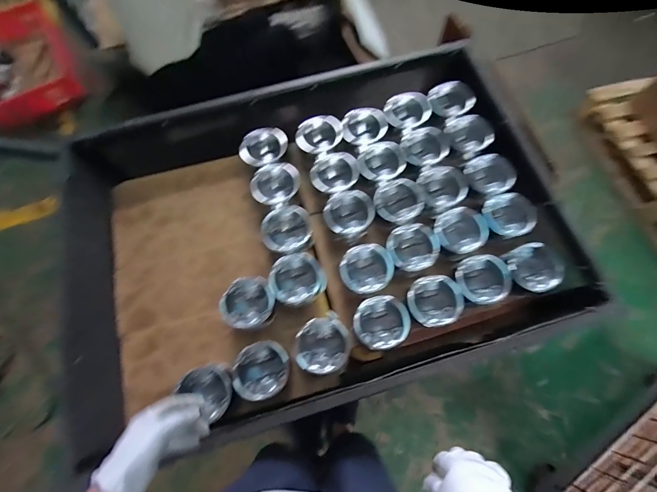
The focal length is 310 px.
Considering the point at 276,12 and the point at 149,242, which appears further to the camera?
the point at 276,12

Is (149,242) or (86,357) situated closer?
(149,242)

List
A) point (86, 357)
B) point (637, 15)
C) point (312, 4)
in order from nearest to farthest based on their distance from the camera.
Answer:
1. point (86, 357)
2. point (312, 4)
3. point (637, 15)

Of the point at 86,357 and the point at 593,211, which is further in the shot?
the point at 593,211

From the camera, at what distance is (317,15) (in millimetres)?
1384

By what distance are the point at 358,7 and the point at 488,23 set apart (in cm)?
112.6

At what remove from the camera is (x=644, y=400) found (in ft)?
3.50

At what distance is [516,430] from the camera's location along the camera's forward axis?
115.1 centimetres

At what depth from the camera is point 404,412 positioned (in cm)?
115.2

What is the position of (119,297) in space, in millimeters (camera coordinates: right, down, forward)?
(-524, 129, 786)

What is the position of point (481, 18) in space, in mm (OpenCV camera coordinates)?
(1018, -1515, 2085)

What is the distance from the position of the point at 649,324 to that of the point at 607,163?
0.68m

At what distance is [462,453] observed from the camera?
46.4 centimetres

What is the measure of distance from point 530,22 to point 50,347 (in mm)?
2974

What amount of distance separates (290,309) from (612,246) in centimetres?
138.1

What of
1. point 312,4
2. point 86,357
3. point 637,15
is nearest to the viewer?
point 86,357

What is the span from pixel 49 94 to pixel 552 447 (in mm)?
2427

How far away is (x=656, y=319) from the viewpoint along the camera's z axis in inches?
46.33

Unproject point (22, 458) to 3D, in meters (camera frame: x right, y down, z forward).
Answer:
(-1.052, 0.733, 1.077)

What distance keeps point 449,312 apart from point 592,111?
4.499 ft

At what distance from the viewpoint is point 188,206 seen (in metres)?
0.87

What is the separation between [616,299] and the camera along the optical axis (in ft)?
4.05

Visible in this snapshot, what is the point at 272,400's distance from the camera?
2.234 ft
